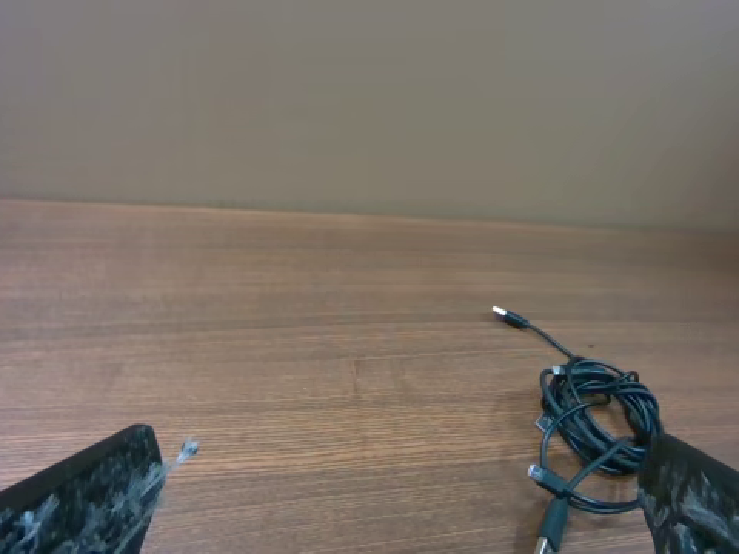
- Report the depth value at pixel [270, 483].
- Pixel [270, 483] sits about 288mm away.
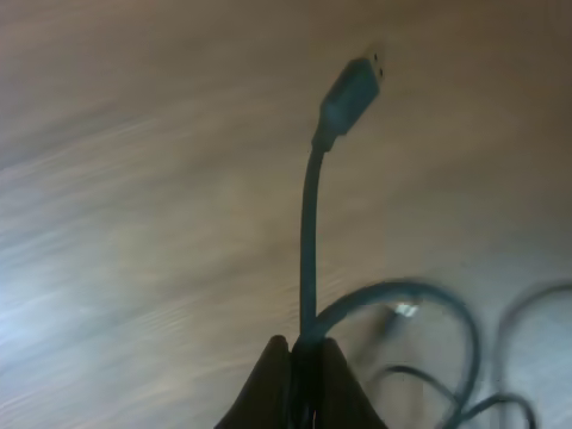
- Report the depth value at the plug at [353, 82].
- The plug at [353, 82] sits about 222mm away.
